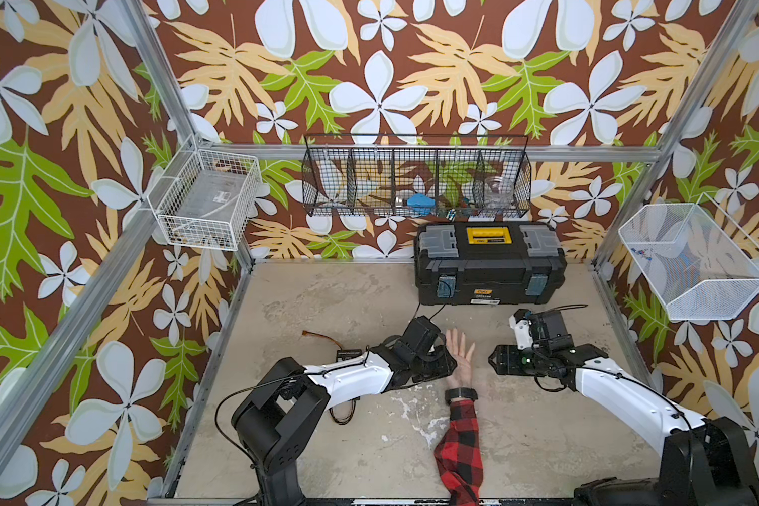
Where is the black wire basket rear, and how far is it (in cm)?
(394, 174), 98.4 cm
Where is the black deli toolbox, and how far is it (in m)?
(456, 263), 0.987 m
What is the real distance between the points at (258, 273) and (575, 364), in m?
0.997
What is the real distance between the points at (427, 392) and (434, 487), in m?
0.220
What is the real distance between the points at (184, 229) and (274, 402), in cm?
47.8
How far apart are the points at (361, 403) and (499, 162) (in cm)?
70.9
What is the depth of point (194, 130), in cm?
91.4
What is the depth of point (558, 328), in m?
0.697
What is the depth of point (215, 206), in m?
0.852
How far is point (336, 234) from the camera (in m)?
1.195
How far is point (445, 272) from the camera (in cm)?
99.5
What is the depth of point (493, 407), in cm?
92.2
